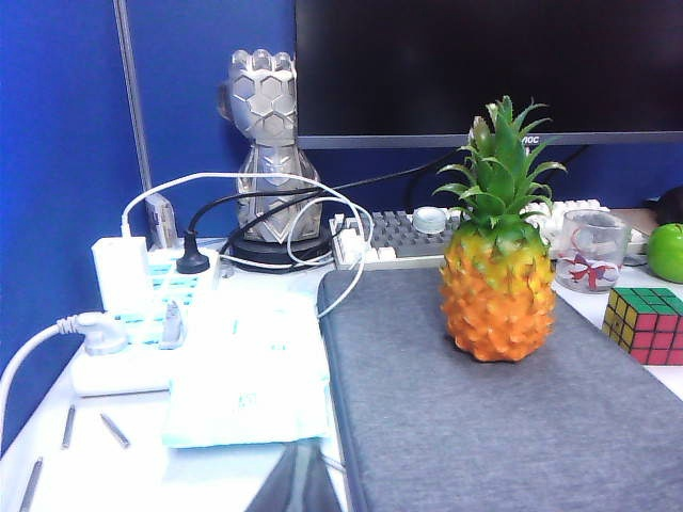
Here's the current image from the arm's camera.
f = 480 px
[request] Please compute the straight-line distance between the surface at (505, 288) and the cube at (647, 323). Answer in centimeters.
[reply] 16.1 centimeters
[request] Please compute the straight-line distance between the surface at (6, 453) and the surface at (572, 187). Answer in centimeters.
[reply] 81.8 centimeters
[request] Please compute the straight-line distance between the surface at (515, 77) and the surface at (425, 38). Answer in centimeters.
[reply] 12.8 centimeters
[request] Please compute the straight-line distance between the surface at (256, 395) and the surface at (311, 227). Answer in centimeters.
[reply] 35.7 centimeters
